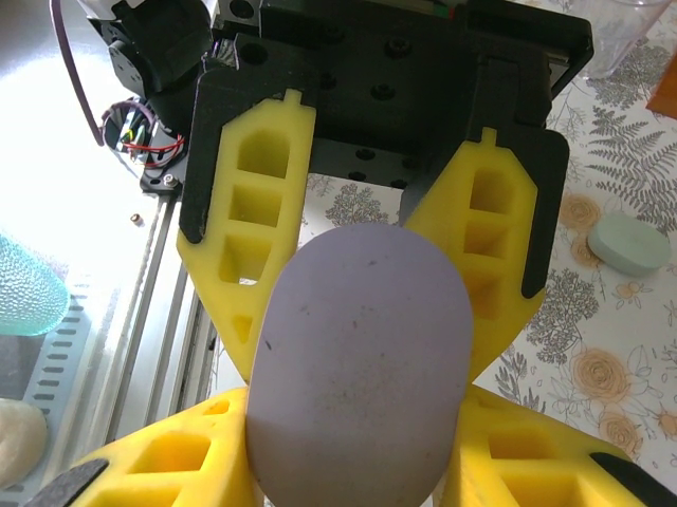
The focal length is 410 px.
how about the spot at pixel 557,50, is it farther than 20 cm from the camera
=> no
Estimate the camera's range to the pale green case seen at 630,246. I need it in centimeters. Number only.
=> 33.5
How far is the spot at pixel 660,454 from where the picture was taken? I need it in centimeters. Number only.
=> 29.1
